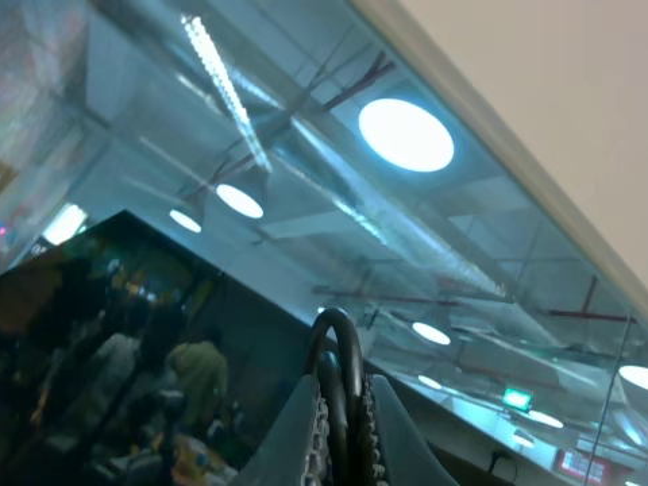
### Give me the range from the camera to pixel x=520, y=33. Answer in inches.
About 27.8in

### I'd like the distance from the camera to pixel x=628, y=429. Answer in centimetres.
About 260.1cm

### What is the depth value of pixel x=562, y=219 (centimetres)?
About 86.4cm

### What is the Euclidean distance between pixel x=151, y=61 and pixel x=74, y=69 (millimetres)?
About 459mm

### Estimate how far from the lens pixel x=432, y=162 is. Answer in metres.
About 1.643m

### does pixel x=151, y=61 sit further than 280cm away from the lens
No

